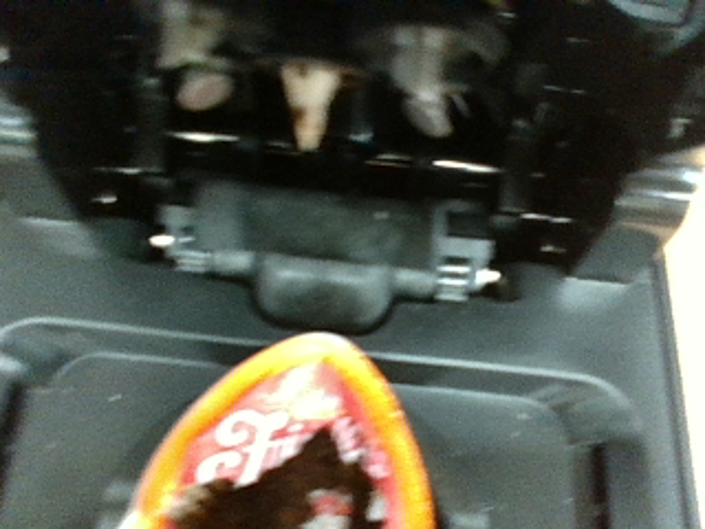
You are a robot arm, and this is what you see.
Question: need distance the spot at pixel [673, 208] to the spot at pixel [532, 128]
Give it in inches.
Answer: 1.1 inches.

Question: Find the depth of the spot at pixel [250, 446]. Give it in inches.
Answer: 3.4 inches.

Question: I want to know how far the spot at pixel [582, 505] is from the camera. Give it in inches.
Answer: 4.4 inches.

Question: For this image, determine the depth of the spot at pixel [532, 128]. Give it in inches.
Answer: 4.6 inches.

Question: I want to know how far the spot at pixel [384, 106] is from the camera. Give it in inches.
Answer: 4.5 inches.

